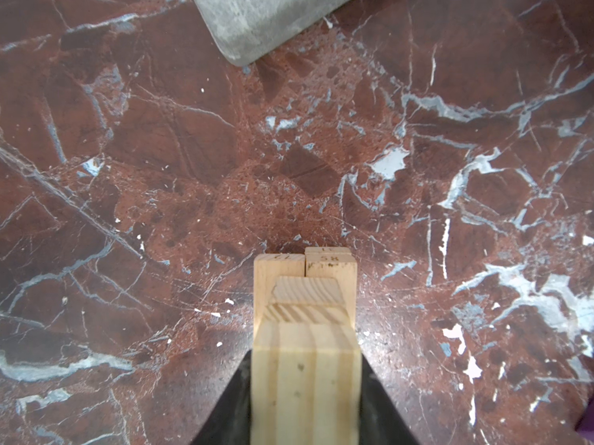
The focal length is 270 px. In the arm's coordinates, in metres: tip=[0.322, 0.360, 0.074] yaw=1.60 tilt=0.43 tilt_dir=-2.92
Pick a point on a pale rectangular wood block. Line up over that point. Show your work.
Pale rectangular wood block: at (272, 265)
Where the gripper would land: (297, 362)
Gap right in the picture ≈ -0.015 m
Gap up in the picture ≈ 0.023 m
Picture right, in the arm's axes = (cos(yaw), sin(yaw)) = (cos(1.60), sin(1.60)) = (-0.029, 1.000)
Picture up, in the arm's axes = (-sin(yaw), cos(yaw)) = (-1.000, -0.029)
Move = gap right · picture right + gap up · picture up = -0.015 · (-0.029, 1.000) + 0.023 · (-1.000, -0.029) = (-0.023, -0.016) m
Goal = tip + move = (0.322, 0.360) + (-0.023, -0.016) = (0.299, 0.344) m
Distance to move = √((-0.023)² + (-0.016)²) = 0.028 m
Lined up to begin with (within 0.02 m)? 0.028 ≥ 0.02, so no
